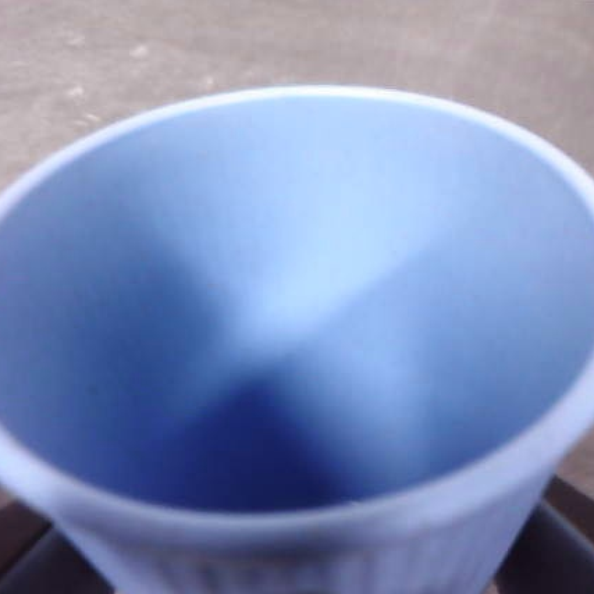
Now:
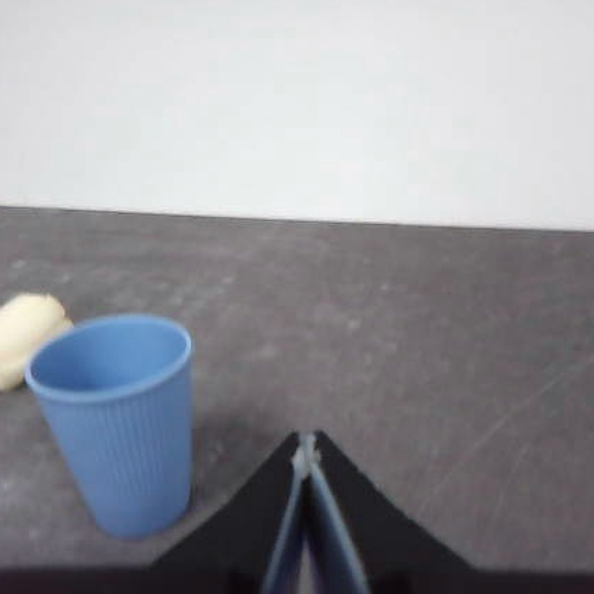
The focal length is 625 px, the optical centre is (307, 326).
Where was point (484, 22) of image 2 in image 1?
out of view
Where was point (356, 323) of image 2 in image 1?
out of view
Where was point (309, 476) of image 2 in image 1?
on the gripper
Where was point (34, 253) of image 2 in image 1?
[157, 33]
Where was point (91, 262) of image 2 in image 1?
[238, 54]
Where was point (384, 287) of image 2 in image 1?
out of view
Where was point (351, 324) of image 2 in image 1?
out of view
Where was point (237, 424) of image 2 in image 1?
hidden
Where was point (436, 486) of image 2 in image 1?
out of view
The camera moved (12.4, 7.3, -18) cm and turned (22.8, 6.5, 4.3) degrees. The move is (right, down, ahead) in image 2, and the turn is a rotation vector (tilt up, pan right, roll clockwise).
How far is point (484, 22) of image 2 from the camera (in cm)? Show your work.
Match in image 1: out of view, so can't triangulate
Depth ≈ 66.2 cm
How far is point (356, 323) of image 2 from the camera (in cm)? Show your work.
Match in image 1: out of view, so can't triangulate
Depth ≈ 56.6 cm
